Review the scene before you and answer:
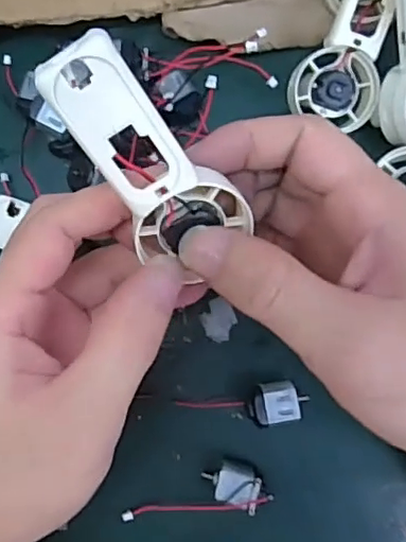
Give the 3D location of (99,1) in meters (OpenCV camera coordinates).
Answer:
(-0.053, -0.137, 0.291)

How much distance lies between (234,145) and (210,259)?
0.135 feet

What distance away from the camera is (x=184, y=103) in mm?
292

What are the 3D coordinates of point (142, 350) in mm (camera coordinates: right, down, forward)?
(-20, 25, 194)

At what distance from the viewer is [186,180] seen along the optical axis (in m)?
0.19

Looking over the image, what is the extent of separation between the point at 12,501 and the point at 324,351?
0.11 m

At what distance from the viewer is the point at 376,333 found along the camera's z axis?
0.588ft

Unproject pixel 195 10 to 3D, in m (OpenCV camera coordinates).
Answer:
(-0.004, -0.136, 0.304)

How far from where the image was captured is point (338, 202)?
7.78 inches

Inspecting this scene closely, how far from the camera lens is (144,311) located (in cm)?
19.3

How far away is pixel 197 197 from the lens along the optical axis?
202 millimetres

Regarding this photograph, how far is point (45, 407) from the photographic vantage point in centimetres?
18.3

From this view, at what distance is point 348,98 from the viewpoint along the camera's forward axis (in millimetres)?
293

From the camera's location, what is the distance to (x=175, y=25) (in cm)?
29.9

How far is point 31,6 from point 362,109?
0.563ft
